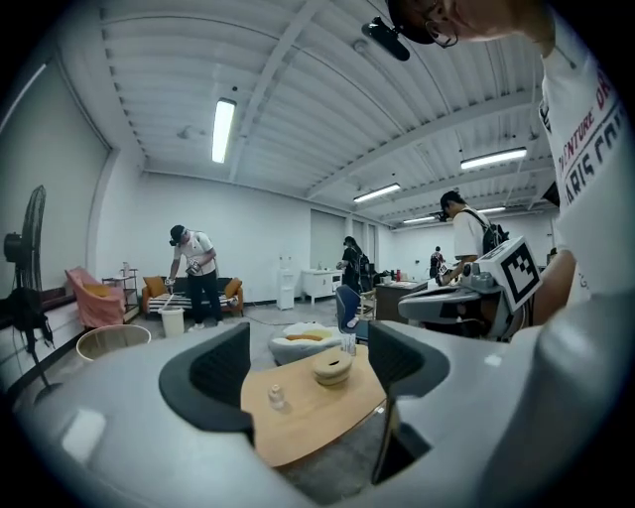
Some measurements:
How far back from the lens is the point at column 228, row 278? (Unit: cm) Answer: 281.5 centimetres
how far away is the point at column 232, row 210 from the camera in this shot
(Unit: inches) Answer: 117.3 inches
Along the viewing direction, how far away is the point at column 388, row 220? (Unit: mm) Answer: 5342 millimetres
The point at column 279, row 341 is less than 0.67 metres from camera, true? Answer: nope
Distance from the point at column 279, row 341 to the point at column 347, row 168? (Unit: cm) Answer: 297.6 centimetres
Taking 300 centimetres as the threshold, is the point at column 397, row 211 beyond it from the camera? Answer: yep
